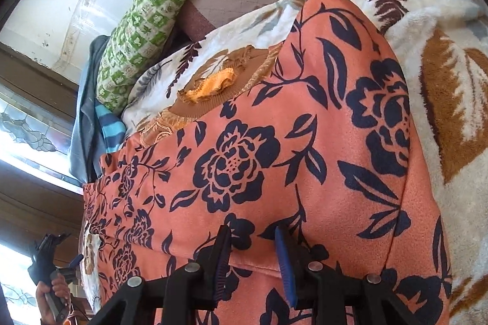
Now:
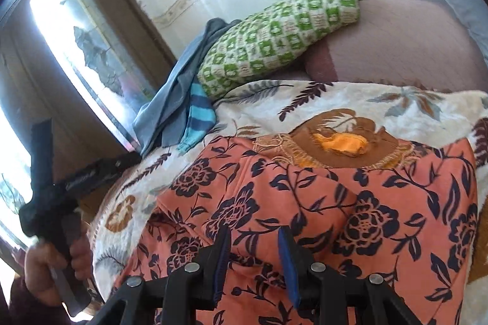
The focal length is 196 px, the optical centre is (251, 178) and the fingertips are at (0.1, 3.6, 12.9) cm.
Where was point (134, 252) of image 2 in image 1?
[100, 282]
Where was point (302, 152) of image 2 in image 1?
[175, 117]
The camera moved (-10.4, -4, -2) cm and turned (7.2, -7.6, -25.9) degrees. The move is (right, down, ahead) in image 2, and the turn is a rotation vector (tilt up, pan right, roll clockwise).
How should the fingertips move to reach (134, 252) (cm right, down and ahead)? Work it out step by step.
Match in image 1: (100, 282)
Lens distortion: too large to triangulate
Estimated depth ≈ 27.6 cm
Right of the camera ≈ -20.3 cm
Down from the camera ≈ 12.8 cm
From the fingertips = (right, down, depth) - fingertips = (-20.3, 12.8, 27.6) - (0.1, 3.6, 12.9) = (-20.4, 9.2, 14.7) cm
Would the fingertips close on that exact spot? no
